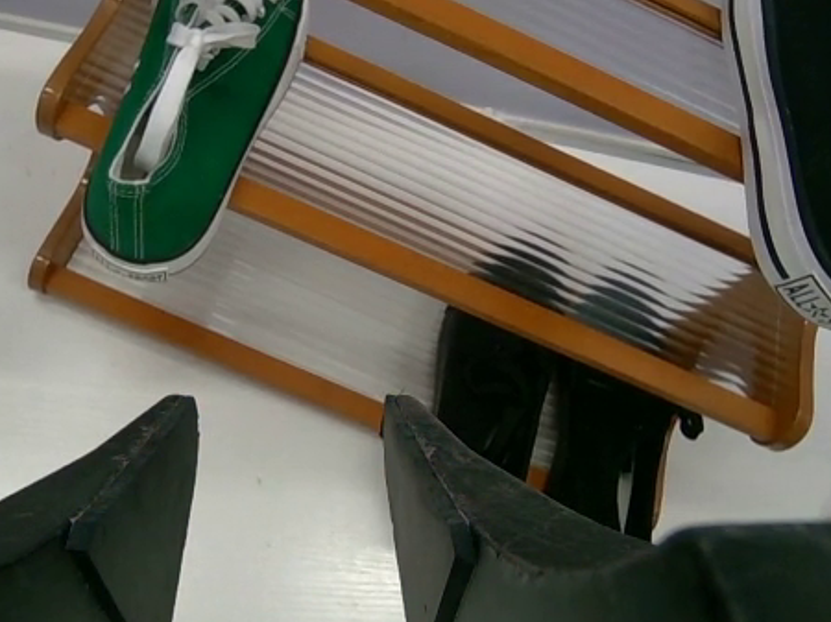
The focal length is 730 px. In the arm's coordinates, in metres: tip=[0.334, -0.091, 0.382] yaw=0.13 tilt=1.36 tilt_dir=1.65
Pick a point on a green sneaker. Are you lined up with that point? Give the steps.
Green sneaker: pixel (244, 76)
Spot straight below the gripper: (173, 599)
Offset right in the image ≈ 0.005 m
Offset up in the image ≈ 0.254 m
Image right, in the arm's axes = (cos(yaw), sin(yaw)) = (cos(0.13), sin(0.13)) = (0.992, 0.130)
Image up, in the arm's axes = (-sin(yaw), cos(yaw)) = (-0.130, 0.992)
Move = offset right × image right + offset up × image up = 0.005 × (0.992, 0.130) + 0.254 × (-0.130, 0.992) = (-0.028, 0.253) m
New position = tip + move = (0.334, -0.091) + (-0.028, 0.253) = (0.306, 0.162) m
Distance to move = √((-0.028)² + 0.253²) = 0.255 m
Lined up (within 0.02 m)? 0.255 ≥ 0.02, so no
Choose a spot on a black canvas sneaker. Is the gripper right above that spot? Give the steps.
Black canvas sneaker: pixel (815, 2)
Spot straight below the gripper: (173, 599)
Offset right in the image ≈ 0.244 m
Offset up in the image ≈ 0.221 m
Image right, in the arm's axes = (cos(yaw), sin(yaw)) = (cos(0.13), sin(0.13)) = (0.992, 0.130)
Image up, in the arm's axes = (-sin(yaw), cos(yaw)) = (-0.130, 0.992)
Move = offset right × image right + offset up × image up = 0.244 × (0.992, 0.130) + 0.221 × (-0.130, 0.992) = (0.213, 0.251) m
New position = tip + move = (0.334, -0.091) + (0.213, 0.251) = (0.547, 0.160) m
Distance to move = √(0.213² + 0.251²) = 0.329 m
Lined up (within 0.02 m)? 0.329 ≥ 0.02, so no
